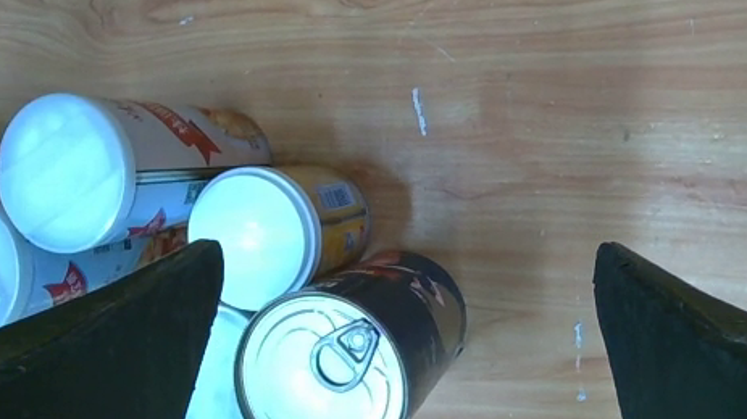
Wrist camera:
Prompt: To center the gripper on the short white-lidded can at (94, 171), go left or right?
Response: left

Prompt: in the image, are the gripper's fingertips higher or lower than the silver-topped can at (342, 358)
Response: Higher

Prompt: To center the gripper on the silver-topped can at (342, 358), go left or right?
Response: left

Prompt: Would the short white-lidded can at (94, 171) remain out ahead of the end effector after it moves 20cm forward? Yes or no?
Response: No

